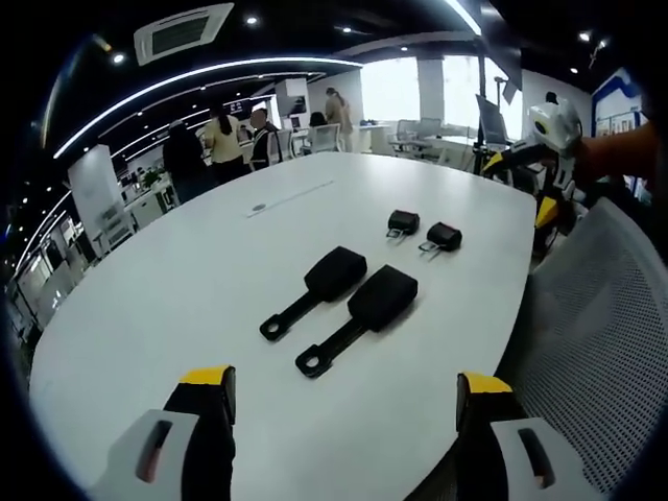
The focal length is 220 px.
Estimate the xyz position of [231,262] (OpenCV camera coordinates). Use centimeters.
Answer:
(-19.9, -0.8, 35.8)

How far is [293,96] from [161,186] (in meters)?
4.217

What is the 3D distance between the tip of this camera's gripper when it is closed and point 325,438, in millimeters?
98

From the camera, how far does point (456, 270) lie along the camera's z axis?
0.298m

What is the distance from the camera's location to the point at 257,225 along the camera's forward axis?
1.500ft

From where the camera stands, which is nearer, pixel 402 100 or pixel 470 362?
pixel 470 362

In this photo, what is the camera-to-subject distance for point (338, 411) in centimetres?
17.0

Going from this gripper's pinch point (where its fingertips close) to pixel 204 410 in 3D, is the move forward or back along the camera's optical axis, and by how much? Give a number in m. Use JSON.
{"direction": "back", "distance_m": 0.056}

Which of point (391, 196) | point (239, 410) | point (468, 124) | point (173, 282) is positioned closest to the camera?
point (239, 410)

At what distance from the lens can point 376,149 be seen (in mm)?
3645

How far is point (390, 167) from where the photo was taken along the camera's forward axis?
754 mm

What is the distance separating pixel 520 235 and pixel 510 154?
19.4cm

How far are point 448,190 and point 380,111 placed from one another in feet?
14.849

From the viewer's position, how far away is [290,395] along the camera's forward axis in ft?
0.603

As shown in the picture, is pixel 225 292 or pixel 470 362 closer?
pixel 470 362

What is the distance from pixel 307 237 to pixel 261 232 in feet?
0.360

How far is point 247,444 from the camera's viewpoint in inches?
5.56

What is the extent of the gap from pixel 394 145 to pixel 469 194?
333.0 cm

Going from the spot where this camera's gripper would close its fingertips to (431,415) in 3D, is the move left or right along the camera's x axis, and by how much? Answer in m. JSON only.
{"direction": "right", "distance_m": 0.075}

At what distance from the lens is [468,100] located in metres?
2.668

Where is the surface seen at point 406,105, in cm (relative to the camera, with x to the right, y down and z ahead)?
(124.7, -319.1, 343.7)

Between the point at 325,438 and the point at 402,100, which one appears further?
the point at 402,100

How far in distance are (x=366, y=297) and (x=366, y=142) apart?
4.237 m

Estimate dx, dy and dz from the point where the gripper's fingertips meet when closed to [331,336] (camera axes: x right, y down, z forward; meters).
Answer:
(-0.016, 0.015, 0.111)

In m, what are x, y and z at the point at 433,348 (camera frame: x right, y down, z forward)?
(0.095, 0.086, 0.211)

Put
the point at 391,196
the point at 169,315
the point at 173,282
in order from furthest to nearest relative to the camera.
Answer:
the point at 391,196, the point at 173,282, the point at 169,315

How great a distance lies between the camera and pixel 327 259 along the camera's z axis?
0.291 meters
